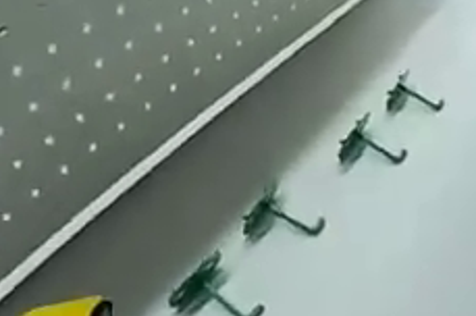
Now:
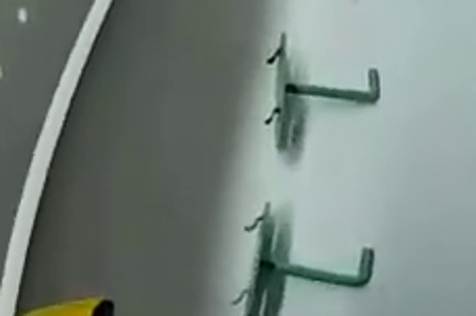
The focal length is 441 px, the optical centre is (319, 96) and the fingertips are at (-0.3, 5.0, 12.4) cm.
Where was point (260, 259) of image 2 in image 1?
[201, 277]
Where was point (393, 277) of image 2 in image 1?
out of view
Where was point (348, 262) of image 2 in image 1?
[246, 307]
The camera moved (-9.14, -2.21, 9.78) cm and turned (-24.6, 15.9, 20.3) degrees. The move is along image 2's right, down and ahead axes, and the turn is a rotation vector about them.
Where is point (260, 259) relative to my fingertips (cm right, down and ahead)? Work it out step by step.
In image 1: (201, 277)
Lens distortion: large, but it mostly cancels out here
Corrected for the turn = (201, 277) rotated by (24.6, -15.9, -20.3) degrees = (117, 139)
Parallax in x = 117 - 260 = -143 px
Pixels from centre = 117 - 319 = -202 px
Depth = (focal length * move right - pixels from centre * move ahead) / parallax = (441 * (-9.14) - (-202) * 9.78) / (-143) = (-4030.74 - (-1975.56)) / (-143) = -2055.18 / (-143) = 14.4 cm
Right of the camera: about -2.0 cm
Down from the camera: about 5.6 cm
From the fingertips = (right, down, depth) - fingertips = (-2.0, 5.6, 14.4) - (-0.3, 5.0, 12.4) = (-1.7, 0.6, 2.0) cm
Would closing now pinch that exact spot? no
